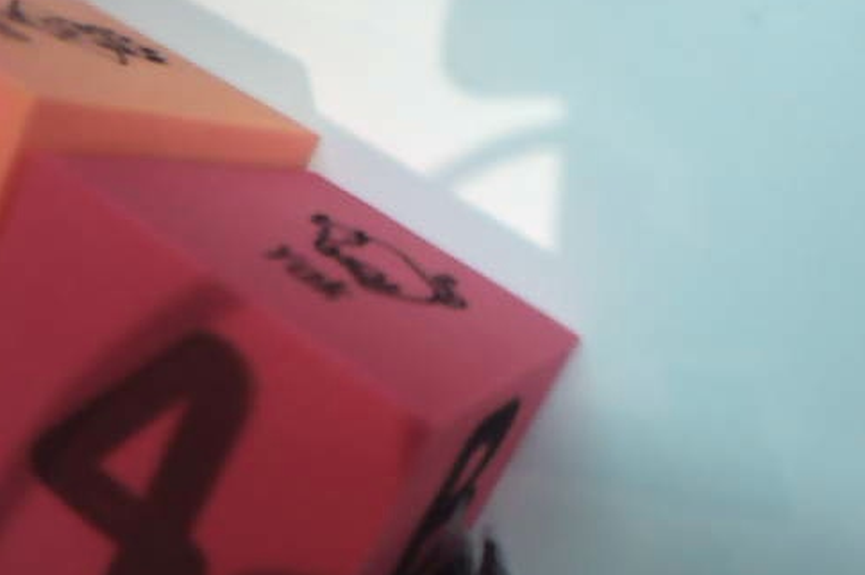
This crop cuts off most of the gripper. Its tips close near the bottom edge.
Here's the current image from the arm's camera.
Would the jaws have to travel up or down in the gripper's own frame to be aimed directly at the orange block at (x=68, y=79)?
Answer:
Up.
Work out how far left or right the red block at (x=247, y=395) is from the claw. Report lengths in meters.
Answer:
Left: 0.018 meters.
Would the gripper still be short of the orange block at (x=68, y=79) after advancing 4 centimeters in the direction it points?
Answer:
No.
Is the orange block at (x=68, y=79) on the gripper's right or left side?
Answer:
Left.
